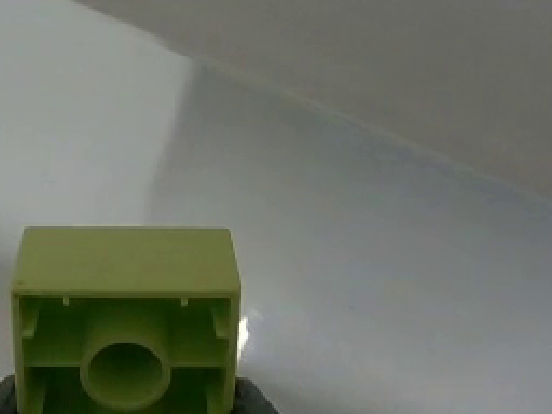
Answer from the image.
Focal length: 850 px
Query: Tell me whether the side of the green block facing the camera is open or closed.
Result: It is open, showing the inside of the block.
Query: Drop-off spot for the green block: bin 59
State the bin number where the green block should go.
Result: Bin 59
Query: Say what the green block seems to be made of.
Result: It seems to be made of plastic.
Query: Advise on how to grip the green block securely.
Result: Squeeze two opposite flat sides
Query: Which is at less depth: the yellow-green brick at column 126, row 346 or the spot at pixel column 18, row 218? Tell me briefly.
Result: the yellow-green brick at column 126, row 346
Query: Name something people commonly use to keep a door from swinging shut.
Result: A doorstop
